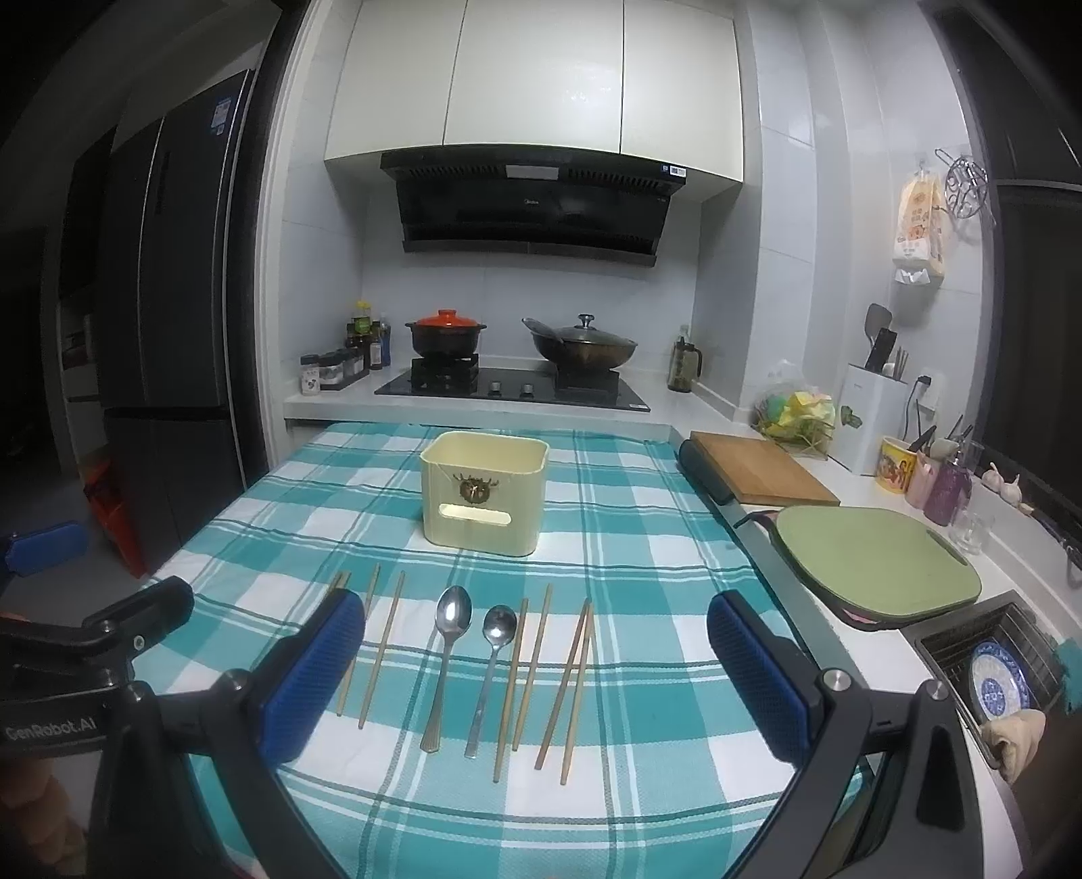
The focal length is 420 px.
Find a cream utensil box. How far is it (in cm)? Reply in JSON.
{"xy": [482, 483], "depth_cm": 51.6}
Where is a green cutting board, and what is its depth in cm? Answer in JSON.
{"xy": [880, 568], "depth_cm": 40.8}
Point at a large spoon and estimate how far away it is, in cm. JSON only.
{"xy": [452, 612], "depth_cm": 42.1}
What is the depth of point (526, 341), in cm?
148.6
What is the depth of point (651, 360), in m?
1.499
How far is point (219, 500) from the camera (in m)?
1.030
